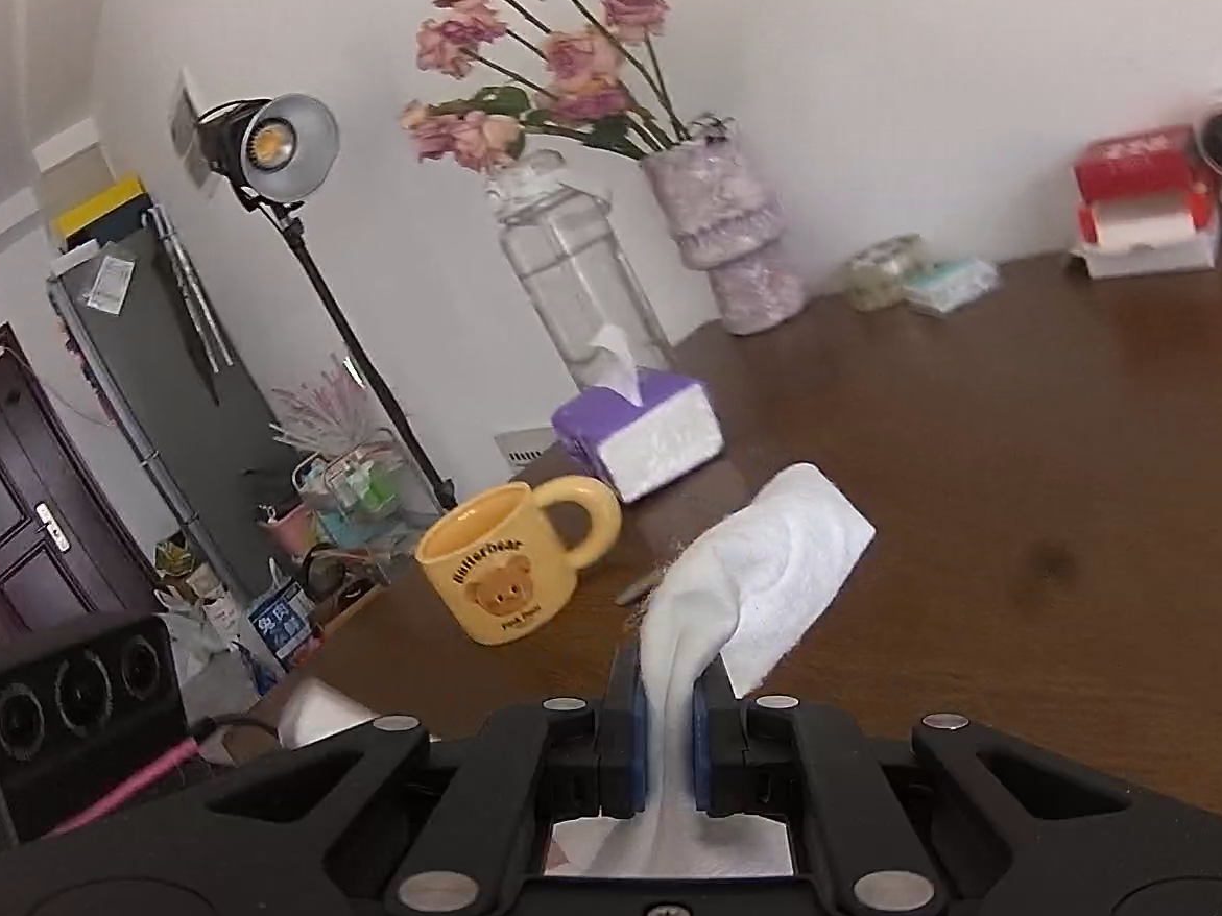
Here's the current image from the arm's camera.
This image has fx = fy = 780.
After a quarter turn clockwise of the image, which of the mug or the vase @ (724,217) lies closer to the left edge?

the mug

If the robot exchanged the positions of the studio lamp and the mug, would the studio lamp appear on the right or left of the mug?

right

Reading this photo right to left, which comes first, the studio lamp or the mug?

the mug

